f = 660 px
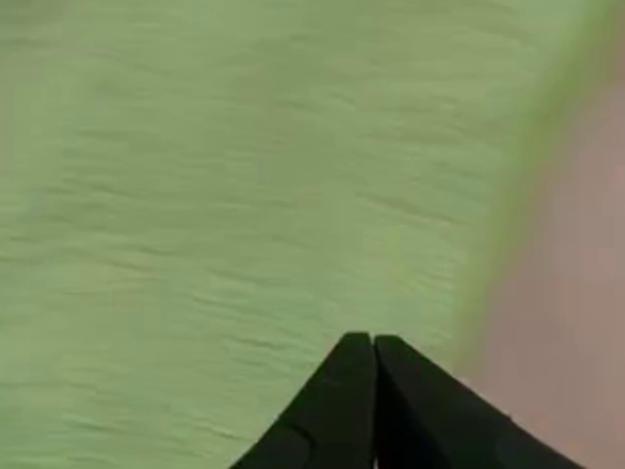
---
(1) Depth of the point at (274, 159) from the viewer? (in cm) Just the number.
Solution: 13.4
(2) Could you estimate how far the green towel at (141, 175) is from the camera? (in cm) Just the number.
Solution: 13.2
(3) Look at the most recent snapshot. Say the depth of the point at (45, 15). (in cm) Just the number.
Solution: 12.0
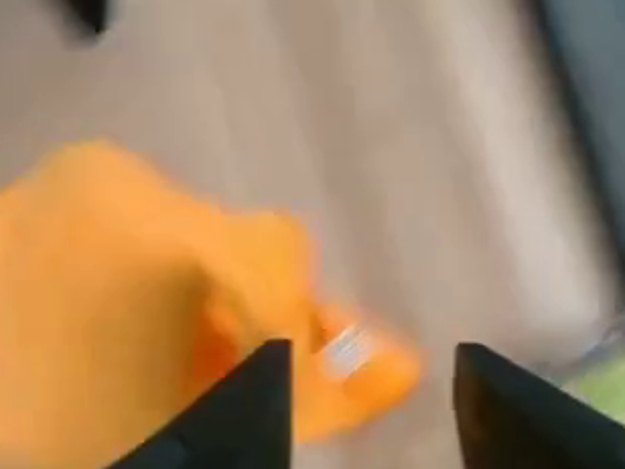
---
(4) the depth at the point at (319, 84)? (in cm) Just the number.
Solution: 42.3
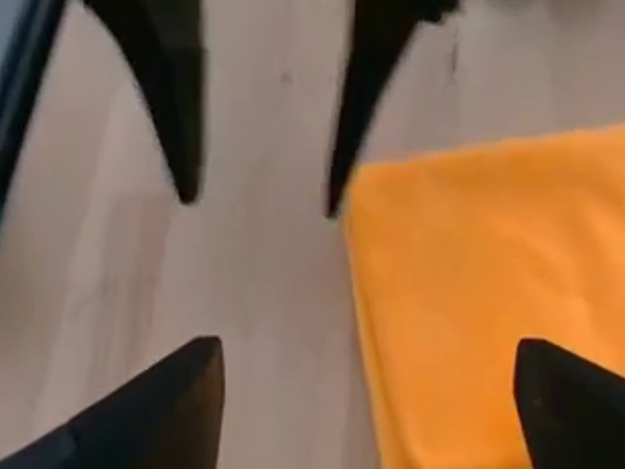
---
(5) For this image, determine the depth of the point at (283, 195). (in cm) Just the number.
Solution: 32.6
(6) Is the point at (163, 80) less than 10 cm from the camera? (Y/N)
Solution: N
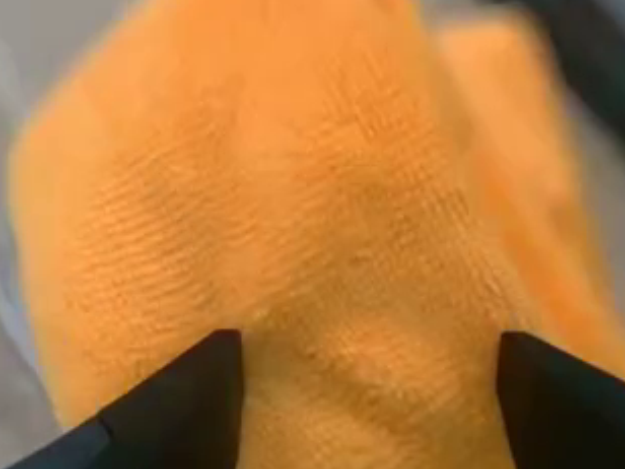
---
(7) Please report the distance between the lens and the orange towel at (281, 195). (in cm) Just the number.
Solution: 11.6
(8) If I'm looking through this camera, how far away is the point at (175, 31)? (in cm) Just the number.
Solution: 12.7
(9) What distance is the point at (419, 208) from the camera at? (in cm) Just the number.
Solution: 11.5
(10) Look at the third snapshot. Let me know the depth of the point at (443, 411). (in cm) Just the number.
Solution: 26.1
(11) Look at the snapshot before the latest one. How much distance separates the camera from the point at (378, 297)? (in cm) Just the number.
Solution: 28.8
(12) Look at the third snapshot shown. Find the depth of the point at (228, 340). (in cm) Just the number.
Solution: 29.8
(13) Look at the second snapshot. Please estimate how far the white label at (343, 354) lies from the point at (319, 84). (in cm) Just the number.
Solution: 17.3
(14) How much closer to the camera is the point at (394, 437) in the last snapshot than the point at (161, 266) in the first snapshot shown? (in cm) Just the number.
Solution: 2.9
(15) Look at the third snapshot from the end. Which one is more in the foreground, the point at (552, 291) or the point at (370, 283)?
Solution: point at (370, 283)
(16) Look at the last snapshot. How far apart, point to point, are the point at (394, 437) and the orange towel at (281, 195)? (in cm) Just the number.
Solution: 4.5
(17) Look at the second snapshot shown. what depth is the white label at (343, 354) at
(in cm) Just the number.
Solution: 36.0
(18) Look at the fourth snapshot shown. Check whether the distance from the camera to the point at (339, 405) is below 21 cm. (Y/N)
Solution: Y
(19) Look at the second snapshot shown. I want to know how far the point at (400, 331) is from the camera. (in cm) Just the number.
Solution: 40.5
